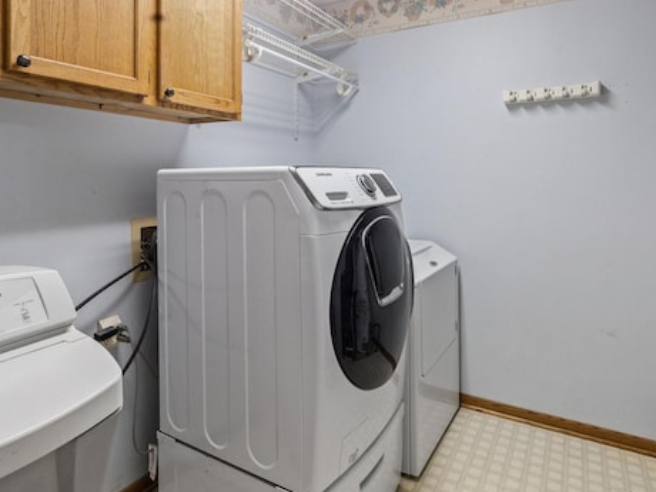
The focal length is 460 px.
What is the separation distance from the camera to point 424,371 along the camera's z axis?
204 centimetres

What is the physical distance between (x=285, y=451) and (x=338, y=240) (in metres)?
0.65

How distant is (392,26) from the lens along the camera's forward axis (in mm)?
2738

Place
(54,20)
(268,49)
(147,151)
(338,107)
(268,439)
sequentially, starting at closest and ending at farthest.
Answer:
(54,20), (268,439), (147,151), (268,49), (338,107)

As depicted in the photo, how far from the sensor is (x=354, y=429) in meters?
1.45

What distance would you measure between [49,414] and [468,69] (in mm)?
2516

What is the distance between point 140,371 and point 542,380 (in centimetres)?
206

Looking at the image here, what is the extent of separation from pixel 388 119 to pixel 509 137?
28.2 inches

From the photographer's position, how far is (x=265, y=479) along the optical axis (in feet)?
4.59

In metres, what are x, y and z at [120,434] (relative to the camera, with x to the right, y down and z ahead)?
(-0.84, 0.76, 1.80)

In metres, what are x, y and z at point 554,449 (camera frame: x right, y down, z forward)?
(1.13, 1.03, 2.28)

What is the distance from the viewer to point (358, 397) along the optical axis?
1.46m

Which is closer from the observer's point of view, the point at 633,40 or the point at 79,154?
the point at 79,154

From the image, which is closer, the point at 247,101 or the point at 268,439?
the point at 268,439

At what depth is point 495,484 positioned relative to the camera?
2013 millimetres

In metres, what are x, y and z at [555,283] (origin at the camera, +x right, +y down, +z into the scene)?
(1.20, 0.20, 2.43)

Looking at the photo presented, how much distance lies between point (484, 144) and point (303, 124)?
1124mm

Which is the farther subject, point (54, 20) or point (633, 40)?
point (633, 40)

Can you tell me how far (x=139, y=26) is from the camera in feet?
4.43

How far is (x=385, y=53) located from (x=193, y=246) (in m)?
1.89

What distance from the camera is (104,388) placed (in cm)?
91

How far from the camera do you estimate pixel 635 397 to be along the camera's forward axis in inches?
89.8

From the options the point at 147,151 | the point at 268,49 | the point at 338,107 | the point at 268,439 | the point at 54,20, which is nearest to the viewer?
the point at 54,20
